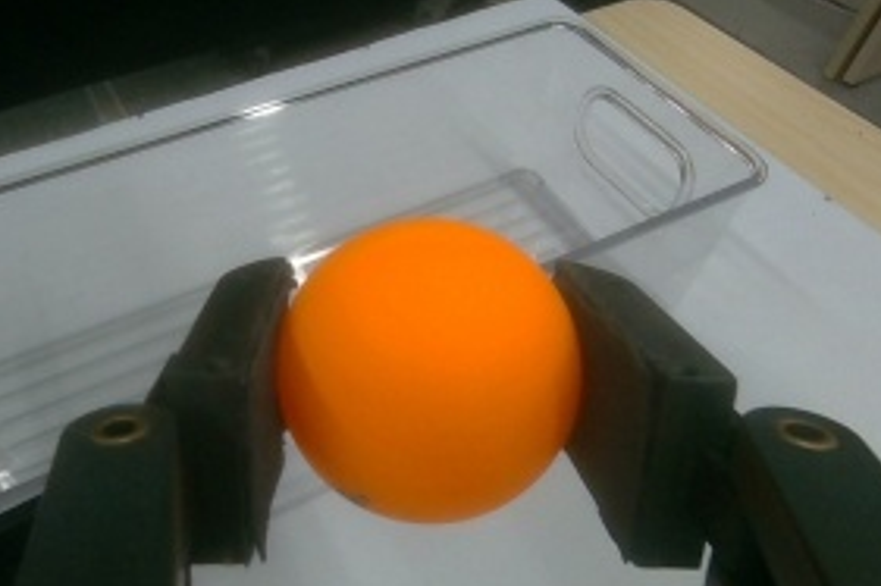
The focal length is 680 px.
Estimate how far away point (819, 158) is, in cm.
34.5
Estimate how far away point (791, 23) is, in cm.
167.9
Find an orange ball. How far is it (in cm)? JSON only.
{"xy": [427, 340], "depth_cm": 7.4}
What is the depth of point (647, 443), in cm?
7.0
